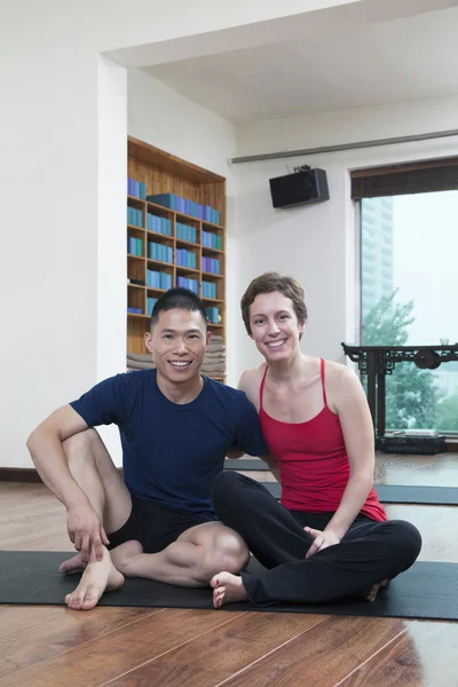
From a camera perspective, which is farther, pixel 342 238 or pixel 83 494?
pixel 342 238

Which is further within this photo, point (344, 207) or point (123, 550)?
point (344, 207)

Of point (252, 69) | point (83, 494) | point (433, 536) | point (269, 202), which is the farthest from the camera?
point (269, 202)

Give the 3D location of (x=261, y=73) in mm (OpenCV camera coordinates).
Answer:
(254, -2100, 6641)

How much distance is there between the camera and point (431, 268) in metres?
7.48

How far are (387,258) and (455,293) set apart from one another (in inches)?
27.0

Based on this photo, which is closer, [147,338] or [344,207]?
[147,338]

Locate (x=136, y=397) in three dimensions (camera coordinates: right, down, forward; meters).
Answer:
(-0.26, 0.15, 2.37)

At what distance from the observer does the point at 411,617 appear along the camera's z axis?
1960mm

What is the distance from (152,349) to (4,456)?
3006mm

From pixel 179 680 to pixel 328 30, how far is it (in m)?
3.88

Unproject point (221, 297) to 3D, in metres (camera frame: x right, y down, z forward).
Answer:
(-0.07, -0.43, 7.82)

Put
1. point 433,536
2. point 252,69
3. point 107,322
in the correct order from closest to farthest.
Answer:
point 433,536 < point 107,322 < point 252,69

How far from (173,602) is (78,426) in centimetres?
54

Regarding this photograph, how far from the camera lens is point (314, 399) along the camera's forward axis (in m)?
2.29

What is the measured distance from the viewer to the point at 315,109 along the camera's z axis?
756 centimetres

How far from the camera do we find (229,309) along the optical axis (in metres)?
7.95

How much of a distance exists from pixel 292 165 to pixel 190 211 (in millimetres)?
1127

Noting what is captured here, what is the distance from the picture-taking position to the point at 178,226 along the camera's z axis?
7141mm

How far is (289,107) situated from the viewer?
750 cm

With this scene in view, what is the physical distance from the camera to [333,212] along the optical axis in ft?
24.7

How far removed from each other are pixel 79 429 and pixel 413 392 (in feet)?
18.3

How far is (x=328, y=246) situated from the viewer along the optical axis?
7.57 m
